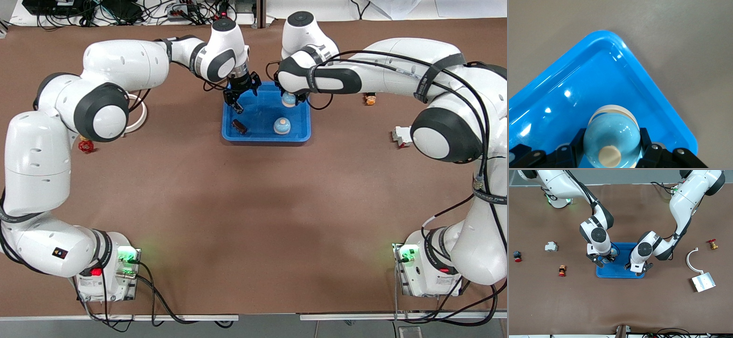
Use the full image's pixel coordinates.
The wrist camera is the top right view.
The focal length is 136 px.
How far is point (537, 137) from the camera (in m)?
0.242
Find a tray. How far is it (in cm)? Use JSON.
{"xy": [649, 80], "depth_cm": 20.6}
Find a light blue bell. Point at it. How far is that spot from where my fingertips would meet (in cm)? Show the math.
Where the fingertips would meet: at (612, 133), depth ≈ 16.4 cm
Light blue bell: at (612, 135), depth ≈ 12.2 cm
Ahead = object depth − fingertip depth = 12.2 − 16.4 = -4.2 cm
Right of the fingertips ≈ 0.2 cm
Down from the fingertips ≈ -1.4 cm
Straight-line distance = √(ahead² + right² + down²) = √((-4.2)² + 0.2² + (-1.4)²) = 4.4 cm
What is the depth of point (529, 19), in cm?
21.9
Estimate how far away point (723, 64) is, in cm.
23.8
